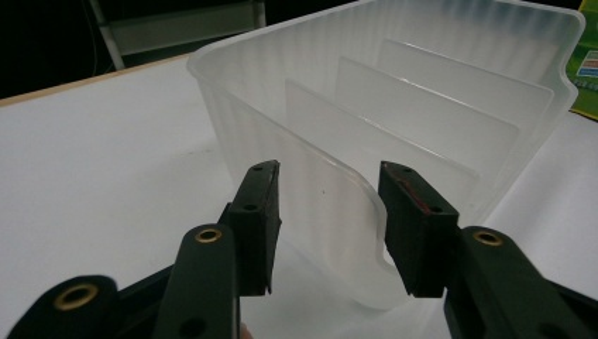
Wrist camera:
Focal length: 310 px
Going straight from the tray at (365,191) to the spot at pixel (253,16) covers 180 cm.
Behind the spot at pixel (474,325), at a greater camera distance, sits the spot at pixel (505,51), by 21 cm.
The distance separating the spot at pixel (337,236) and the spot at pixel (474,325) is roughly 7 cm.
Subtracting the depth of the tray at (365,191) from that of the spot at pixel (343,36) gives 15 cm.
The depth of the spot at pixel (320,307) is 15 cm.
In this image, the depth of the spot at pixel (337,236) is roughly 13 cm.
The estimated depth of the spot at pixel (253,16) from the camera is 166 cm.
